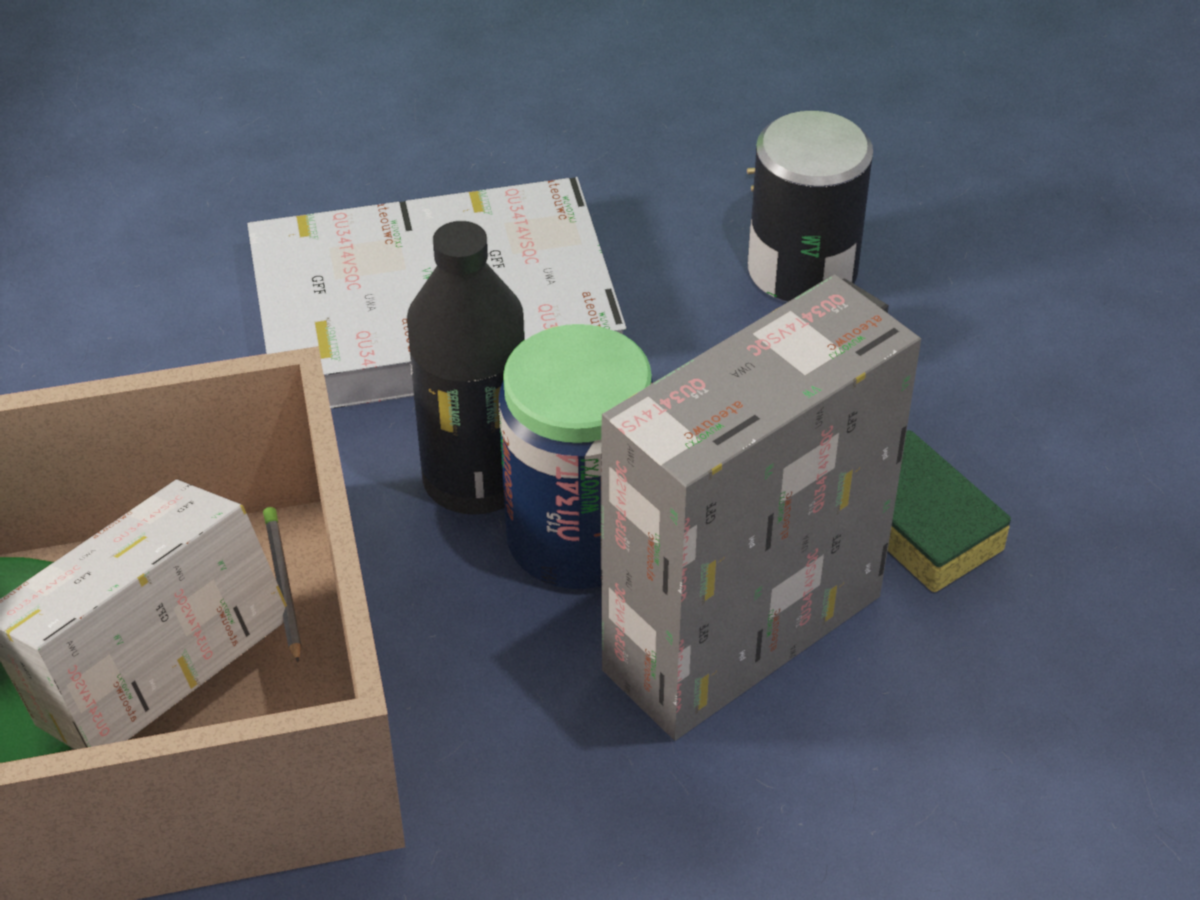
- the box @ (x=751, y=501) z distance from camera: 100.2 cm
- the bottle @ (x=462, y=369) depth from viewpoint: 112.6 cm
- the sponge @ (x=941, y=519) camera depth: 117.5 cm
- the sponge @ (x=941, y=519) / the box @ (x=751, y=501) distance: 21.3 cm
